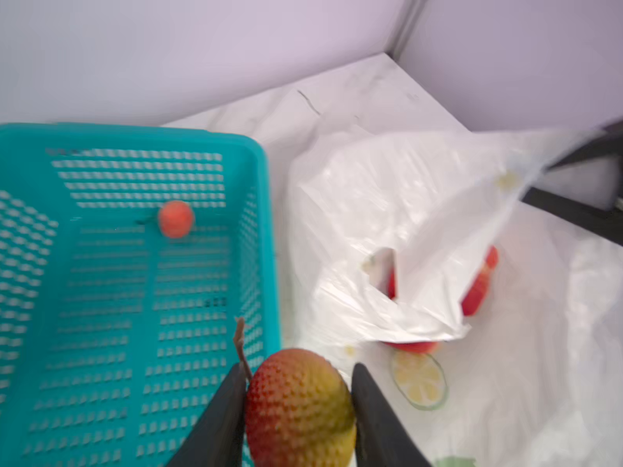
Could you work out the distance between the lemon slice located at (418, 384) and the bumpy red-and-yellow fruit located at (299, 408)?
They're about 29.3 cm apart.
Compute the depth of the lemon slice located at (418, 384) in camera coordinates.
It's 31.4 cm away.
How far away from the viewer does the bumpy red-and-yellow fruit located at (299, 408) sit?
The bumpy red-and-yellow fruit located at (299, 408) sits about 7.7 cm away.
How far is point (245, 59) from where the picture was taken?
42.9 cm or so.
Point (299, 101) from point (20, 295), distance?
Somewhere around 45.5 cm.
